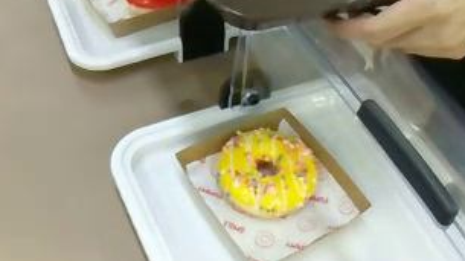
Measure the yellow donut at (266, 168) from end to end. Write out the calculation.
Real size ≈ 9.4 cm
Endpoints: (218, 158), (315, 188)
Size in pixels = √((315 − 218)² + (188 − 158)²) = 102 px
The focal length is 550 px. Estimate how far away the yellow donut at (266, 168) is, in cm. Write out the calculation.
Depth = focal length × real size ÷ size in pixels = 550 × 9.4 ÷ 102 = 50.7 cm
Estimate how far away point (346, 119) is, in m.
0.588
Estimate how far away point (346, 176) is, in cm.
51.4
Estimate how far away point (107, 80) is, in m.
0.612
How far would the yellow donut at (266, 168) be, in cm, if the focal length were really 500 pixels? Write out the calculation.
Depth = focal length × real size ÷ size in pixels = 500 × 9.4 ÷ 102 = 46.1 cm
